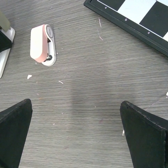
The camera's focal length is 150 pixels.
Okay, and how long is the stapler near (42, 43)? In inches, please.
It's 2.5 inches long.
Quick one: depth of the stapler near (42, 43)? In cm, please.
Approximately 22.7 centimetres.
